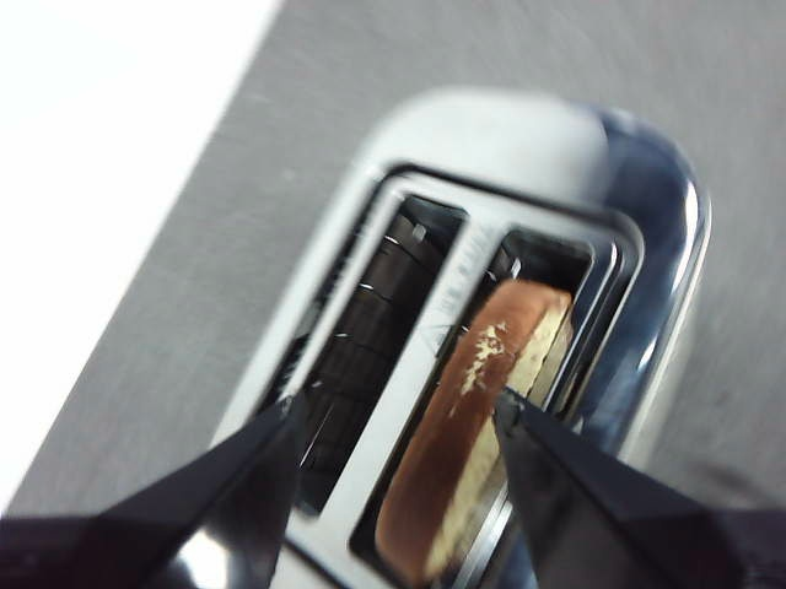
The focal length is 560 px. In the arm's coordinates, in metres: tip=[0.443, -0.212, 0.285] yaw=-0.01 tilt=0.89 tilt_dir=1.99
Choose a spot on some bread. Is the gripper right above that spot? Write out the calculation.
Bread: at (451, 453)
Going straight down, the gripper lands at: (470, 437)
Error right in the image: about -0.006 m
Error up in the image: about -0.004 m
Image right, in the arm's axes = (cos(yaw), sin(yaw)) = (cos(-0.01), sin(-0.01)) = (1.000, -0.010)
Image up, in the arm's axes = (-sin(yaw), cos(yaw)) = (0.010, 1.000)
Move = error right * image right + error up * image up = -0.006 * (1.000, -0.010) + (-0.004) * (0.010, 1.000) = (-0.006, -0.004) m
Goal = tip + move = (0.443, -0.212) + (-0.006, -0.004) = (0.437, -0.216) m
Length of the move = sqrt((-0.006)^2 + (-0.004)^2) = 0.007 m
Lined up (within 0.02 m)? 0.007 < 0.02, so yes
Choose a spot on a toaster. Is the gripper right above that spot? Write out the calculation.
Toaster: at (475, 189)
Going straight down, the gripper lands at: (470, 437)
Error right in the image: about -0.002 m
Error up in the image: about 0.111 m
Image right, in the arm's axes = (cos(yaw), sin(yaw)) = (cos(-0.01), sin(-0.01)) = (1.000, -0.010)
Image up, in the arm's axes = (-sin(yaw), cos(yaw)) = (0.010, 1.000)
Move = error right * image right + error up * image up = -0.002 * (1.000, -0.010) + 0.111 * (0.010, 1.000) = (-0.001, 0.111) m
Goal = tip + move = (0.443, -0.212) + (-0.001, 0.111) = (0.442, -0.101) m
Length of the move = sqrt((-0.001)^2 + 0.111^2) = 0.111 m
Lined up (within 0.02 m)? 0.111 >= 0.02, so no
